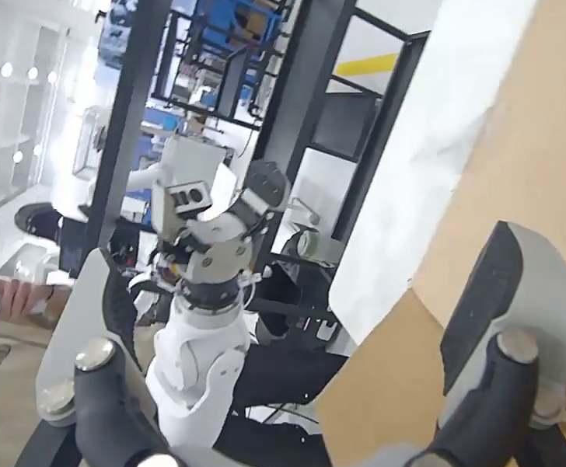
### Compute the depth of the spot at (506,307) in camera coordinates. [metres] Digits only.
0.076

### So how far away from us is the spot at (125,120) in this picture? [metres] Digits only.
0.663

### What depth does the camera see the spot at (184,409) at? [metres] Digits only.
0.447

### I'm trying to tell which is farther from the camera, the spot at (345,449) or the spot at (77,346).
spot at (345,449)

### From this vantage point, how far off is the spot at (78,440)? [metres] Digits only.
0.070

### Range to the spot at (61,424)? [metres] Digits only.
0.080

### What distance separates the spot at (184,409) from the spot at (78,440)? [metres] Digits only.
0.420

